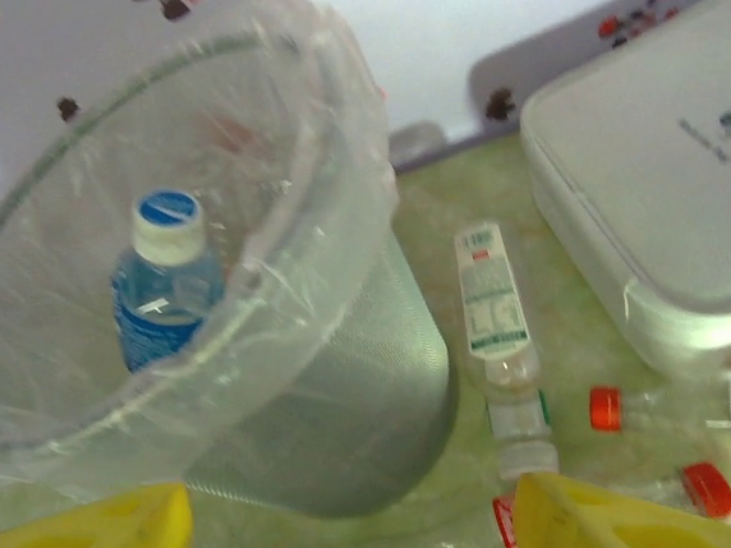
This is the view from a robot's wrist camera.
Query: If this photo were mirrored horizontally, on which side of the red label at (501,505) would the gripper appear, right or left?
(A) left
(B) right
Result: (B) right
Query: Cutting the print down the middle and keeping only the left piece, would you still have most of the white box at (635,139)?
(A) yes
(B) no
Result: (B) no
